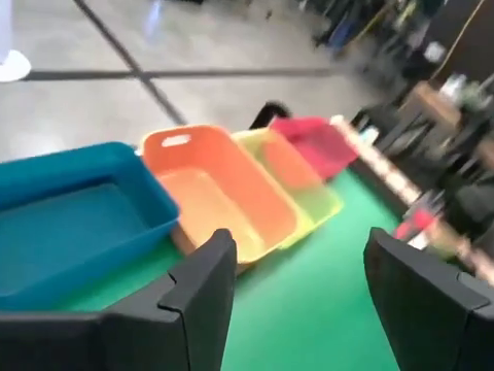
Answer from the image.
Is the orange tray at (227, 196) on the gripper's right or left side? left
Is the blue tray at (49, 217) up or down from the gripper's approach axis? down
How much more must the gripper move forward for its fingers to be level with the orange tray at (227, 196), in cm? 38.0
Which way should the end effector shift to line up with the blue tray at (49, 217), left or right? left
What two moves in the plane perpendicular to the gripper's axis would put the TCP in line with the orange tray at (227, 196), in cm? 7.4 to the left; 13.0 down
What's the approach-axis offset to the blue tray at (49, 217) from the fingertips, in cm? 23.1
